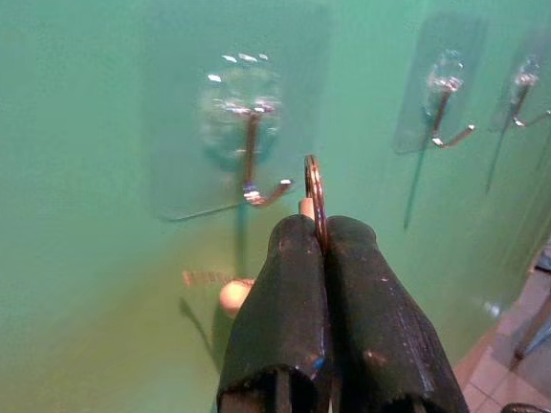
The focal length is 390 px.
front-most of the surface at column 367, row 106, the surface at column 221, row 82: the surface at column 221, row 82
Distance (the surface at column 203, row 335, the surface at column 284, row 76): 3.6 inches
3D distance between the surface at column 367, row 106 and the surface at column 493, row 156: 5.4 inches
